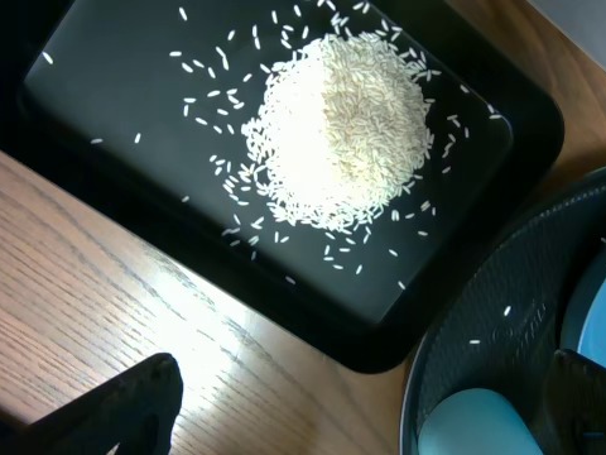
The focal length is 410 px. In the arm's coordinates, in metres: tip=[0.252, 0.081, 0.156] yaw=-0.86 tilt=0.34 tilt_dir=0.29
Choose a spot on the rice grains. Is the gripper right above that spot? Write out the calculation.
Rice grains: pixel (335, 133)
Spot straight below the gripper: (324, 245)
Offset right in the picture ≈ 0.006 m
Offset up in the picture ≈ 0.069 m
Picture right, in the arm's axes = (cos(yaw), sin(yaw)) = (cos(-0.86), sin(-0.86)) = (0.652, -0.758)
Picture up, in the arm's axes = (-sin(yaw), cos(yaw)) = (0.758, 0.652)
Move = offset right · picture right + offset up · picture up = 0.006 · (0.652, -0.758) + 0.069 · (0.758, 0.652) = (0.056, 0.040) m
Target = tip + move = (0.252, 0.081) + (0.056, 0.040) = (0.308, 0.121) m
Length of the move = √(0.056² + 0.040²) = 0.069 m
Lined up (within 0.02 m)? 0.069 ≥ 0.02, so no
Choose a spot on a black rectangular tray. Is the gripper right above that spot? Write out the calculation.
Black rectangular tray: pixel (77, 108)
Spot straight below the gripper: (324, 245)
Offset right in the picture ≈ -0.136 m
Offset up in the picture ≈ 0.079 m
Picture right, in the arm's axes = (cos(yaw), sin(yaw)) = (cos(-0.86), sin(-0.86)) = (0.652, -0.758)
Picture up, in the arm's axes = (-sin(yaw), cos(yaw)) = (0.758, 0.652)
Move = offset right · picture right + offset up · picture up = -0.136 · (0.652, -0.758) + 0.079 · (0.758, 0.652) = (-0.029, 0.155) m
Target = tip + move = (0.252, 0.081) + (-0.029, 0.155) = (0.223, 0.236) m
Length of the move = √((-0.029)² + 0.155²) = 0.158 m
Lined up (within 0.02 m)? 0.158 ≥ 0.02, so no
